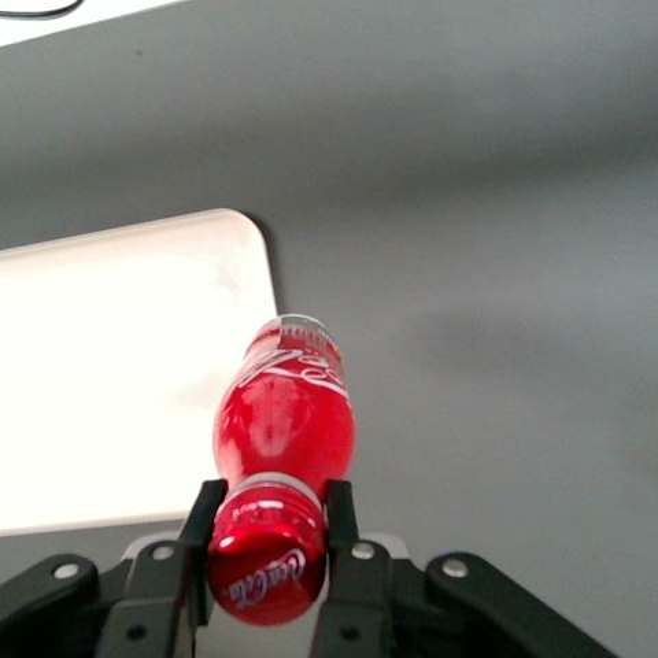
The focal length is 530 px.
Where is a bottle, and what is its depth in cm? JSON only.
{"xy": [278, 439], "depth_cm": 15.2}
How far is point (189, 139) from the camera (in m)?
0.45
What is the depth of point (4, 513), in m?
0.51
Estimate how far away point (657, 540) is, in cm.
45.5
